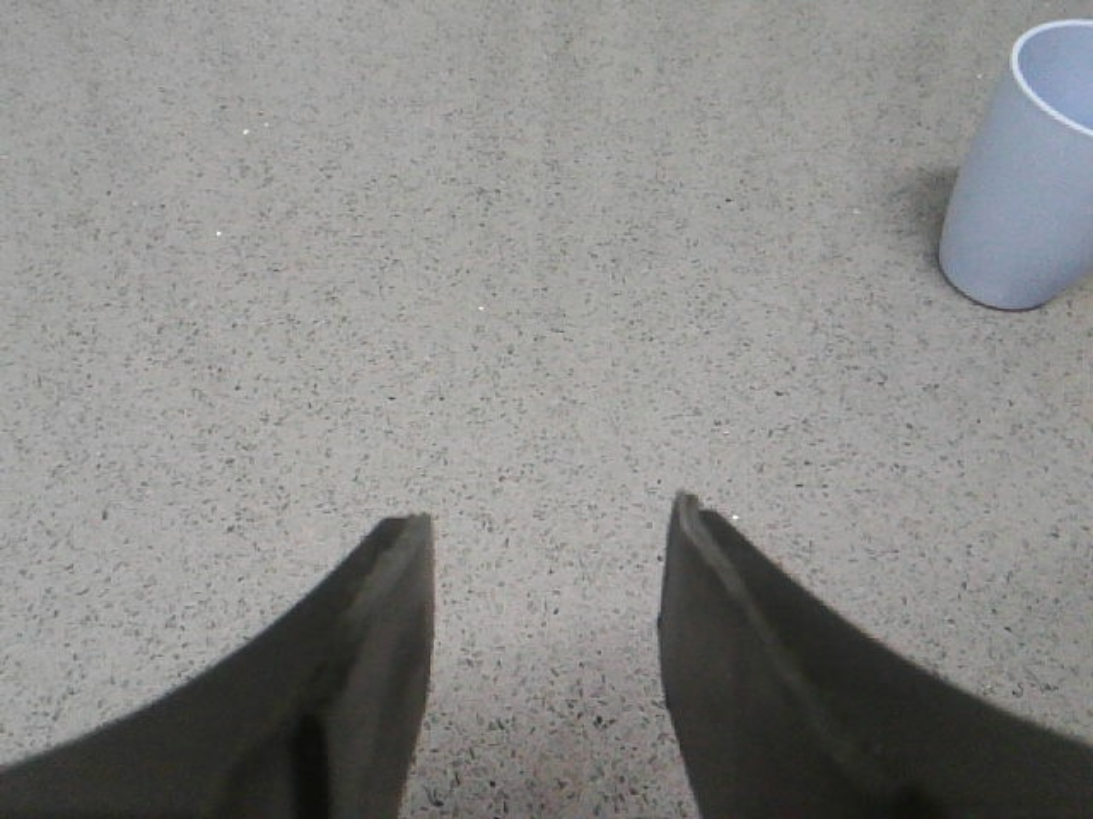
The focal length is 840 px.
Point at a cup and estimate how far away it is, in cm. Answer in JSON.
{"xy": [1018, 220], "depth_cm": 34.1}
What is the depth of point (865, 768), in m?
0.063
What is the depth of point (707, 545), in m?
0.104
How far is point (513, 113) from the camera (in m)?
0.463
